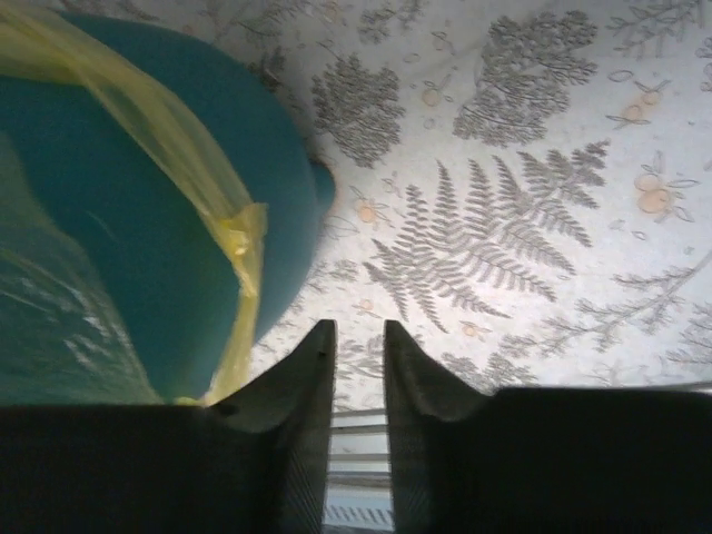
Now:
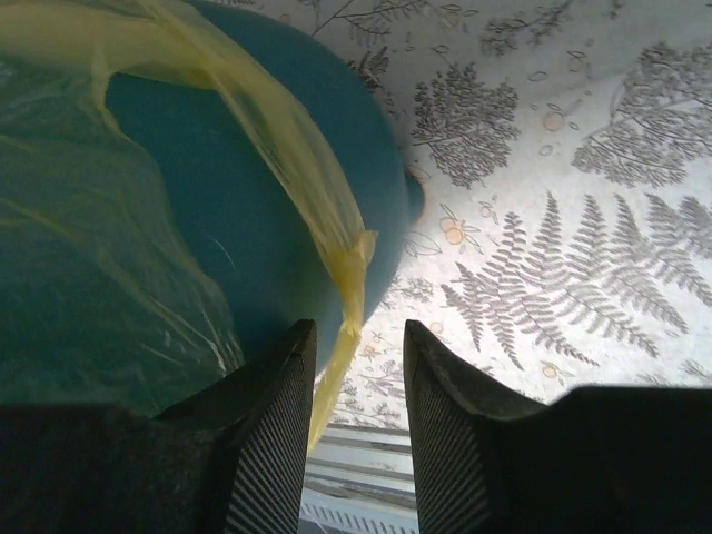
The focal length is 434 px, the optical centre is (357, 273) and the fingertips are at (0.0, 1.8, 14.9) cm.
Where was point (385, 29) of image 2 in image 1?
[277, 31]
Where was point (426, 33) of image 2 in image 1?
[313, 30]
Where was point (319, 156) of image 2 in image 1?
[195, 137]
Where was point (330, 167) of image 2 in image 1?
[208, 147]
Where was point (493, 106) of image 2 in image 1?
[379, 89]
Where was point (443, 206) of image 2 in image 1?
[352, 188]
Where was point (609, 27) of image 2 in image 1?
[460, 8]
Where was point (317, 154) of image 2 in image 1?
[193, 136]
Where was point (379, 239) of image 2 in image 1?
[271, 213]
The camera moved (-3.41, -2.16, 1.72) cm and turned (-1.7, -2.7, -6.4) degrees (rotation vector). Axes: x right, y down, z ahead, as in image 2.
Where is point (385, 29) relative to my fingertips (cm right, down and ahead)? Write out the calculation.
In image 1: (277, 31)
Lens distortion: small
Without the rotation = (277, 31) rotated by (1.7, 2.7, 6.4) degrees = (325, 9)
Parallax in x = 325 - 385 = -60 px
Pixels from centre = 325 - 357 = -32 px
Depth = (focal length × move right - pixels from centre × move ahead) / parallax = (434 × (-3.41) - (-32) × 1.72) / (-60) = (-1479.94 - (-55.04)) / (-60) = -1424.9 / (-60) = 23.7 cm
Right of the camera ≈ 1.5 cm
Down from the camera ≈ -13.5 cm
Offset = (right, down, depth) - fingertips = (1.5, -13.5, 23.7) - (0.0, 1.8, 14.9) = (1.5, -15.3, 8.8) cm
Between the fingers? no
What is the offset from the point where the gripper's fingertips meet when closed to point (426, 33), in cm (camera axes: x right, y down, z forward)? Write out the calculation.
In image 1: (313, 30)
Lens distortion: small
Without the rotation = (313, 30) rotated by (1.7, 2.7, 6.4) degrees = (361, 11)
Parallax in x = 361 - 426 = -65 px
Pixels from centre = 361 - 357 = 4 px
Depth = (focal length × move right - pixels from centre × move ahead) / parallax = (434 × (-3.41) - 4 × 1.72) / (-65) = (-1479.94 - 6.88) / (-65) = -1486.82 / (-65) = 22.9 cm
Right of the camera = (x - centre x) × depth / focal length = (426 - 357) × 22.9 / 434 = 3.6 cm
Down from the camera = (y - centre y) × depth / focal length = (33 - 273) × 22.9 / 434 = -12.7 cm
Offset = (right, down, depth) - fingertips = (3.6, -12.7, 22.9) - (0.0, 1.8, 14.9) = (3.6, -14.5, 8.0) cm
Between the fingers? no
